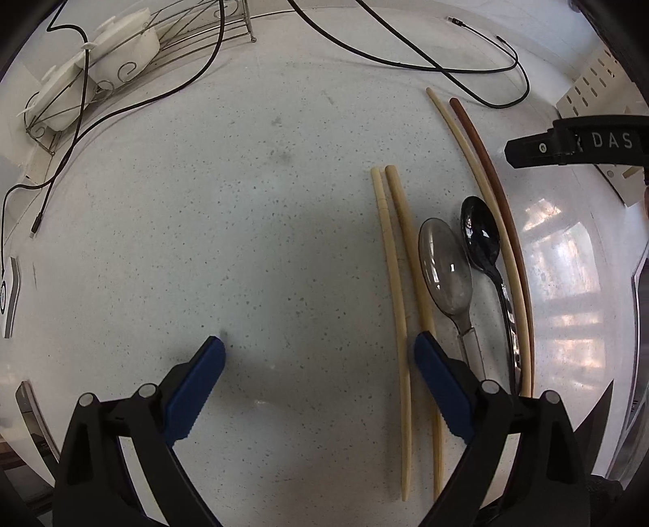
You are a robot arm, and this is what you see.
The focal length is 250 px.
Estimate the distance that separates the table @ <203, 243> and the spot at <278, 472>.
Options: 135 millimeters | 229 millimeters
135 millimeters
What distance separates the table @ <203, 243> from the camera?
Options: 127 millimeters | 219 millimeters
127 millimeters
Say the depth of the spot at <226, 74>.
Options: 91 millimeters | 156 millimeters | 31 millimeters | 53 millimeters
156 millimeters
the depth at the spot at <521, 247>?
Options: 559 millimeters | 267 millimeters | 1172 millimeters | 127 millimeters
127 millimeters
Please give distance of the spot at <524, 253> from the spot at <488, 315>.
Options: 27 millimeters | 236 millimeters | 114 millimeters | 55 millimeters
55 millimeters
At what distance from the camera does the spot at <524, 253> appear?
Options: 127 millimeters | 251 millimeters
127 millimeters
Based on this photo, what's the distance between the spot at <226, 74> and the spot at <265, 266>?
Options: 182 millimeters | 327 millimeters
182 millimeters
how far apart the spot at <521, 247> and the spot at <465, 350>
Options: 86 millimeters | 137 millimeters
86 millimeters
